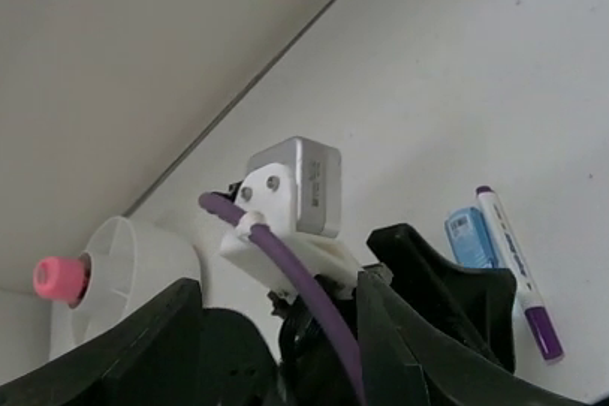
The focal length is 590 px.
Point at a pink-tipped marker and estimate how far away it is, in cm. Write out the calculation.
Location: (62, 279)
Edges: (34, 270), (86, 286)
Apparent size = sqrt((86 - 34)^2 + (286 - 270)^2) = 54 px
True size: about 5.4 cm
Depth = focal length * true size / apparent size = 590 * 5.4 / 54 = 59.0 cm
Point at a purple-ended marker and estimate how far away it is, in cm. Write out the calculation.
Location: (503, 238)
Edges: (481, 186), (555, 359)
Apparent size = sqrt((555 - 481)^2 + (359 - 186)^2) = 188 px
True size: about 12.5 cm
Depth = focal length * true size / apparent size = 590 * 12.5 / 188 = 39.2 cm
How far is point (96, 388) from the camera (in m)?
0.080
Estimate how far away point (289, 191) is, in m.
0.238
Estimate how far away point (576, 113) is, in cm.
38.0
